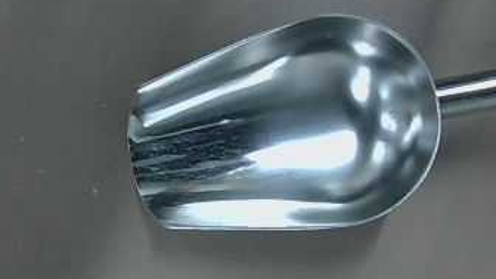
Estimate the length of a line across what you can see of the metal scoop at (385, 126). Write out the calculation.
Actual span ≈ 8.4 cm
Edges: (384, 27), (387, 213)
Span in the image = √((387 - 384)² + (213 - 27)²) = 186 px
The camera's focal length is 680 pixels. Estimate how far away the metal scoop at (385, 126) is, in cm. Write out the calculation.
Distance = focal length · actual span / span in the image = 680 · 8.4 / 186 = 30.7 cm
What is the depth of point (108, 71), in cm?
34.1
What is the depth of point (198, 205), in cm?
33.1
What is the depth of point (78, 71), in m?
0.340
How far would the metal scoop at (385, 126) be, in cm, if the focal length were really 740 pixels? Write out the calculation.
Distance = focal length · actual span / span in the image = 740 · 8.4 / 186 = 33.4 cm
